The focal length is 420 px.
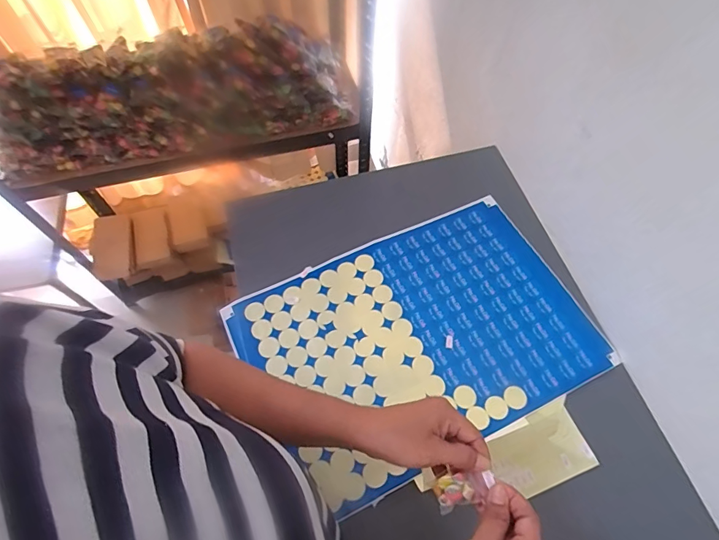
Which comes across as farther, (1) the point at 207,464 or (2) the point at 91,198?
(2) the point at 91,198

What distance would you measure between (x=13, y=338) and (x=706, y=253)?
65.5 centimetres

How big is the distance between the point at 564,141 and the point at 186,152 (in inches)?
31.88

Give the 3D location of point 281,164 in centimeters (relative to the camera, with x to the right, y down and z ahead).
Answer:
(-27.2, -36.6, 147.6)

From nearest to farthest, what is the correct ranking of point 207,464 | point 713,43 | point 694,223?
point 207,464
point 713,43
point 694,223

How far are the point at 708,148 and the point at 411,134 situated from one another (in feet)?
2.632

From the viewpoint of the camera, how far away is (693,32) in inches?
17.90

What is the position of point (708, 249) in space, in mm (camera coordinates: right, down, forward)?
(414, -24, 503)

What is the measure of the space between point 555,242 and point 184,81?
85.7cm

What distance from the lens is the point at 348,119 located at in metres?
1.032

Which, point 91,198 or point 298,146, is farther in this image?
point 91,198

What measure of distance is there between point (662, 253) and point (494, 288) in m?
0.211

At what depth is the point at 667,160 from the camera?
510 mm

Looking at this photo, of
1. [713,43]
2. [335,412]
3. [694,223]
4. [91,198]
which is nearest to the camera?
[335,412]

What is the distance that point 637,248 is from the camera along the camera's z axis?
554 mm

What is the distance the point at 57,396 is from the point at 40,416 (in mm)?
13

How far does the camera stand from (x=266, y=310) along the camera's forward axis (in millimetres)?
614

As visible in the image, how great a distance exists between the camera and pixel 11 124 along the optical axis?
2.823 ft

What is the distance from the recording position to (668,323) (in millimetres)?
532

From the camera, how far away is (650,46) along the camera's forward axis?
0.478 metres

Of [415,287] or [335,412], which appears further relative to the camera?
[415,287]

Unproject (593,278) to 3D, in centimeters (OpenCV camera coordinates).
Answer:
(33.1, 1.3, 60.0)

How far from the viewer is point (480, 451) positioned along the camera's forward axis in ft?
1.267
